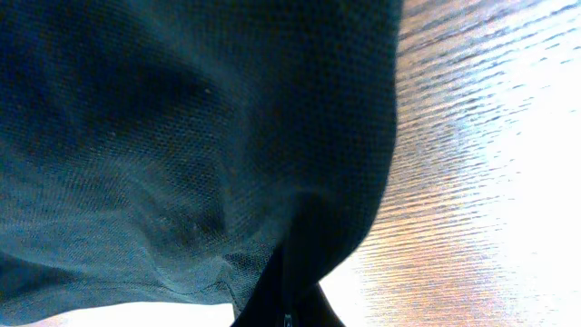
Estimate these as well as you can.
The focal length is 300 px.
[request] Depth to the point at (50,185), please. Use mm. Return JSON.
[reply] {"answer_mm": 92}
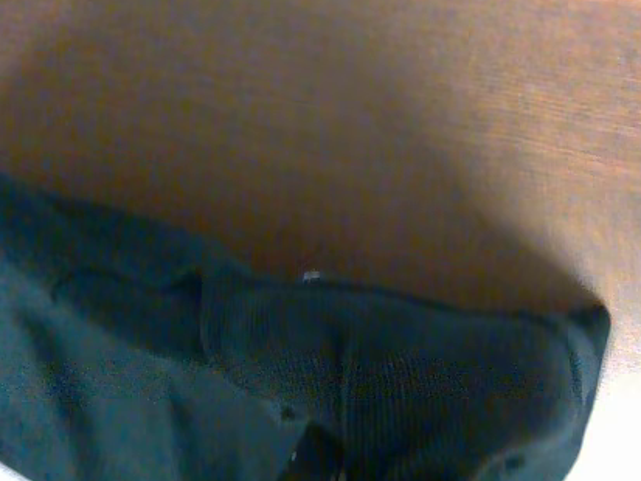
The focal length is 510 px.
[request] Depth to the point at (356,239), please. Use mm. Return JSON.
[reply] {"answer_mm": 332}
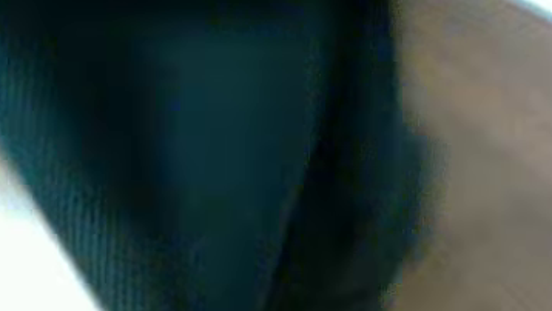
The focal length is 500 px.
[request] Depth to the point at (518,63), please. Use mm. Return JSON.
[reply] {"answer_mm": 492}
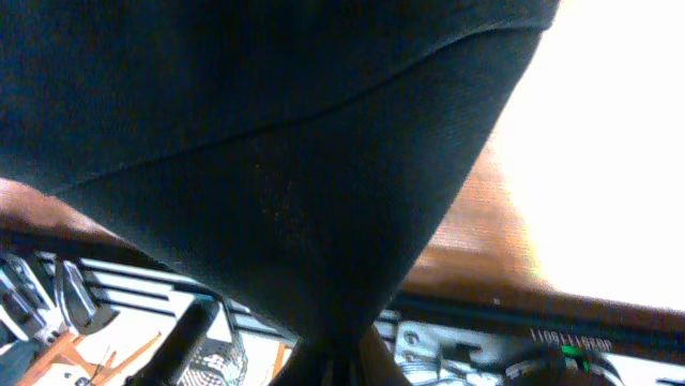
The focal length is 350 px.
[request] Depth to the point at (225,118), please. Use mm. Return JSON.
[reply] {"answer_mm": 158}
